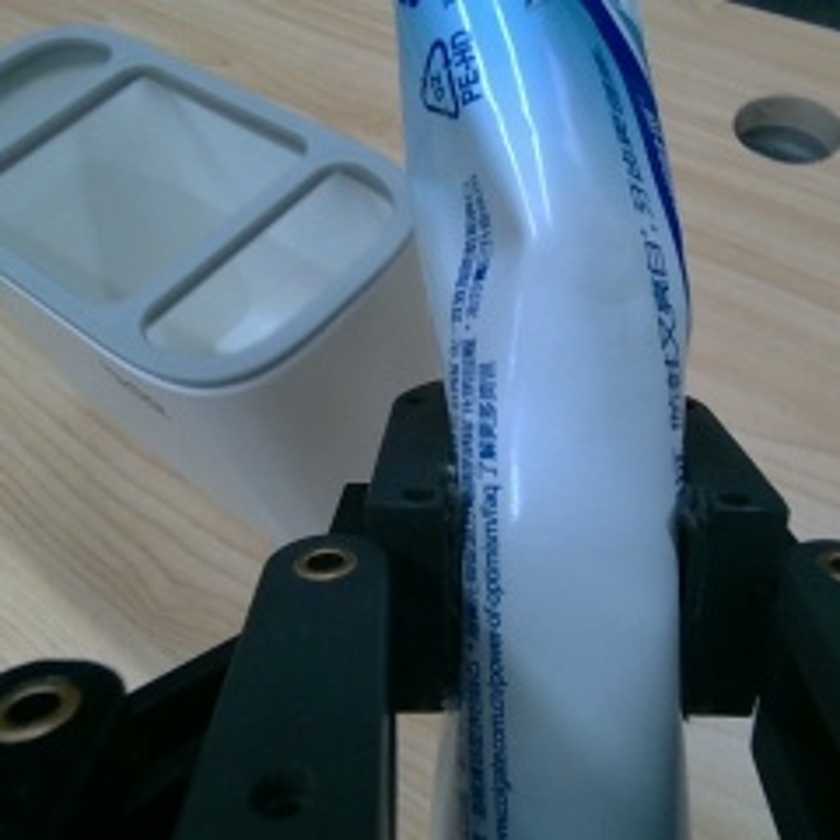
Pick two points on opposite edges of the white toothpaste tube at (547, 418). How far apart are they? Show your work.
True size ≈ 2.5 cm
Edges: (452, 427), (682, 407)
Apparent size = √((682 − 452)² + (427 − 407)²) = 231 px
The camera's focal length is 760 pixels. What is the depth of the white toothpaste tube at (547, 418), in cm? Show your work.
Depth = focal length × true size / apparent size = 760 × 2.5 / 231 = 8.2 cm
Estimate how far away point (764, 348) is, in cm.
28.4
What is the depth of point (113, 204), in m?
0.204
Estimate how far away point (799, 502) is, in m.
0.251
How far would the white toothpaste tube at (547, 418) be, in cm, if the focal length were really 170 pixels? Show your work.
Depth = focal length × true size / apparent size = 170 × 2.5 / 231 = 1.8 cm
